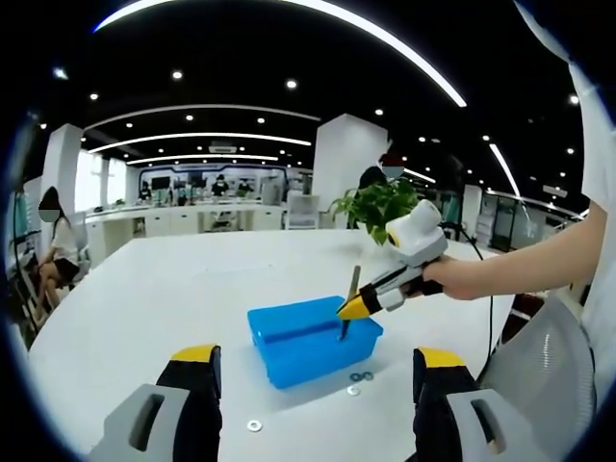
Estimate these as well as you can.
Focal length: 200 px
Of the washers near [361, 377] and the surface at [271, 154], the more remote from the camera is the surface at [271, 154].
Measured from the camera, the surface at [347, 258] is 30.4 in away.
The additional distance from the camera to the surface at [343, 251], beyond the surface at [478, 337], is 22.3 in.
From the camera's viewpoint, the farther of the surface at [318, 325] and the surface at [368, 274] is the surface at [368, 274].
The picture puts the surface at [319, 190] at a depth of 147.7 in.
